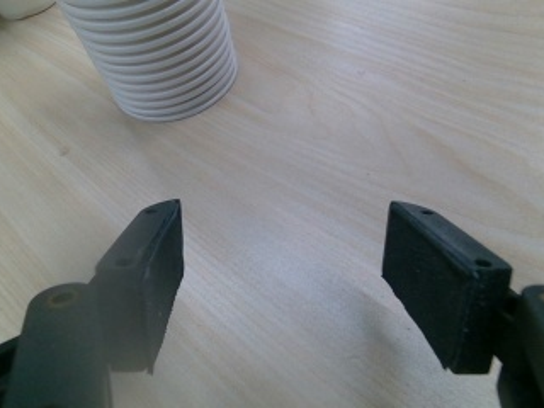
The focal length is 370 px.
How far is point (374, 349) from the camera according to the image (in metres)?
0.124

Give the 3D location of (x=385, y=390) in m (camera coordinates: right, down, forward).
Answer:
(0.035, 0.058, 0.117)

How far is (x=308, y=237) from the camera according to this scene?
14.9cm

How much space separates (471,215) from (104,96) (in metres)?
0.199

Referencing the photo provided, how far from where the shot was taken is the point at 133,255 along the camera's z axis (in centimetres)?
7.0

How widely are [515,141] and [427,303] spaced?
11.5 centimetres

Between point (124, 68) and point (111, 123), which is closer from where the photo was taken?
point (124, 68)

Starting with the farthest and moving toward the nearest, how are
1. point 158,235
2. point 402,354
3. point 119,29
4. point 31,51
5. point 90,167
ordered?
point 31,51 > point 90,167 > point 119,29 > point 402,354 > point 158,235

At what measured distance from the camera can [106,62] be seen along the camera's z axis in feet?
0.551

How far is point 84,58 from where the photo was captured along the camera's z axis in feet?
0.769

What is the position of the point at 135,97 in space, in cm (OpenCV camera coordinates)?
(-6.9, -5.4, 18.2)

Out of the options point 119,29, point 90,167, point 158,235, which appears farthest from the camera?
point 90,167

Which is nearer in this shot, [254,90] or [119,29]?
[119,29]

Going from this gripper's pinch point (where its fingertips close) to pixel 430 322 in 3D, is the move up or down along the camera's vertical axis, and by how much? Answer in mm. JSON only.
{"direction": "down", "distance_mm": 20}

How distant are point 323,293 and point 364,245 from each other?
2.5cm

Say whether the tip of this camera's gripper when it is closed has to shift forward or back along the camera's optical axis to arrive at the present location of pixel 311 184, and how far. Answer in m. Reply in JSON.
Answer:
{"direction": "forward", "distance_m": 0.050}

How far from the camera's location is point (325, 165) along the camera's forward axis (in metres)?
0.167

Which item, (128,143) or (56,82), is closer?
(128,143)

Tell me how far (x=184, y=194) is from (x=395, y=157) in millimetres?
95

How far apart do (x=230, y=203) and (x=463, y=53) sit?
5.64 inches

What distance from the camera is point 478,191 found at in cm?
15.2

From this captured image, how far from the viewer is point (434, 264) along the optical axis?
8.1cm

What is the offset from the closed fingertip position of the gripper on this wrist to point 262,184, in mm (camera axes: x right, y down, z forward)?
(-7, -15, 53)

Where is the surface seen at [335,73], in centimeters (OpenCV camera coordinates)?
(3.4, -6.9, 19.8)

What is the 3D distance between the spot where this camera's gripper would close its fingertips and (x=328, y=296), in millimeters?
40

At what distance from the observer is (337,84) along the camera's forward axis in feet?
0.637
